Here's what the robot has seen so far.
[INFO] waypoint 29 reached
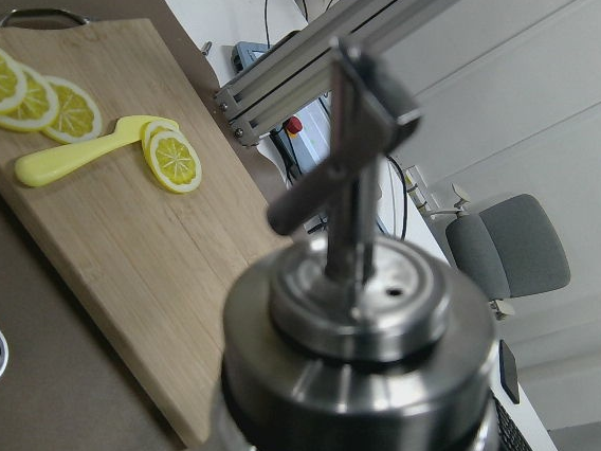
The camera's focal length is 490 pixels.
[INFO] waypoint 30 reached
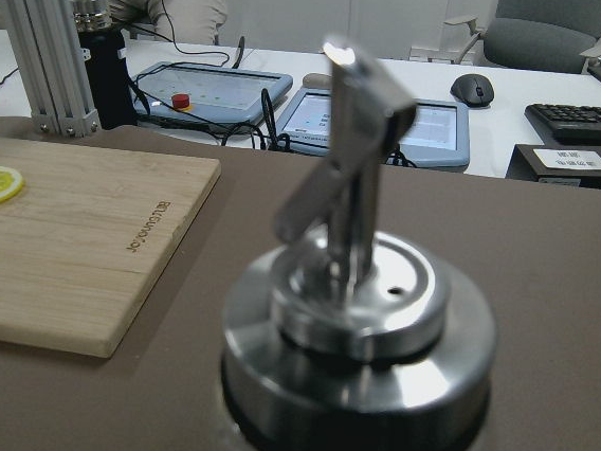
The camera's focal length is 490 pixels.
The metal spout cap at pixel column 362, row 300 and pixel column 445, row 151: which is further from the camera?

pixel column 445, row 151

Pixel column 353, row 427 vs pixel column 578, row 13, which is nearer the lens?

pixel column 353, row 427

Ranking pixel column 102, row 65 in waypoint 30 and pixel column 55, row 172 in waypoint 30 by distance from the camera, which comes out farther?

pixel column 102, row 65 in waypoint 30

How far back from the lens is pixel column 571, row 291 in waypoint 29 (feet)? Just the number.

8

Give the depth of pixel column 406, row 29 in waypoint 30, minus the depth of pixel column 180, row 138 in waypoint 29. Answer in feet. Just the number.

6

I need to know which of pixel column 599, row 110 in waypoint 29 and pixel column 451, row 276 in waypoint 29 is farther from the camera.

pixel column 599, row 110 in waypoint 29

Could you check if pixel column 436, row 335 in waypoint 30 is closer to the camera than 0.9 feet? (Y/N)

Y

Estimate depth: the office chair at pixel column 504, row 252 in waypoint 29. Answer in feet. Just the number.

7

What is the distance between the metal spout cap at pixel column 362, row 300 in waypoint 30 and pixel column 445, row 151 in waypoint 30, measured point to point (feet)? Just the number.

2

